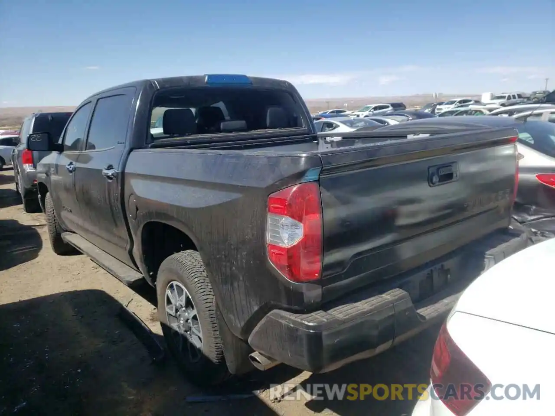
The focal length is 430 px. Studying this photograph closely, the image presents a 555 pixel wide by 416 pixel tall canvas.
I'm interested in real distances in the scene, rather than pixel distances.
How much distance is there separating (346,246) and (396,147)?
0.62 m

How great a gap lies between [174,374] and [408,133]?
2.78m

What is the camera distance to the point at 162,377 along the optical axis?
3.20 metres

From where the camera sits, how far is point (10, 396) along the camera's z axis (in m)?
3.03

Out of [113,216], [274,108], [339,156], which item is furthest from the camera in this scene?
[274,108]

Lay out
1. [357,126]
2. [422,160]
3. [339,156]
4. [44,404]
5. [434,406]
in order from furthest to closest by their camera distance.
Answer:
[357,126], [44,404], [422,160], [339,156], [434,406]

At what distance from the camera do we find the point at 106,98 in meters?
4.17

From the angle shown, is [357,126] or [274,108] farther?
[357,126]

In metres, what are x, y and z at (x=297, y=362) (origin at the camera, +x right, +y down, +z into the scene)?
(0.10, 0.74, 2.05)

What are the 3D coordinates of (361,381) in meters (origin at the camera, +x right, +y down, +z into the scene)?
(0.59, 1.21, 3.02)

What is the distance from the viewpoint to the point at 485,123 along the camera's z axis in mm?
5281

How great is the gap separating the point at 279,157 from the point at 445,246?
4.38ft

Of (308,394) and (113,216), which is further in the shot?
(113,216)

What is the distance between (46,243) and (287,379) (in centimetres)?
546

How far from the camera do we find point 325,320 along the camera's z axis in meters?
2.05

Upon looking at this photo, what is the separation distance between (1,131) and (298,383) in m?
21.5

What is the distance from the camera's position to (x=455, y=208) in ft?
8.96

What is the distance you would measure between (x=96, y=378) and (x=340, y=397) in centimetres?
177

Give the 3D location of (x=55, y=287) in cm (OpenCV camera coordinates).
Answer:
(-259, 93, 504)

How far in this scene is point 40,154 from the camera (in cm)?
861

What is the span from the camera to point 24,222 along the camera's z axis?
28.3 ft

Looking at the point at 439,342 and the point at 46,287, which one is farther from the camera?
the point at 46,287

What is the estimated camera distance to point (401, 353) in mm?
3344
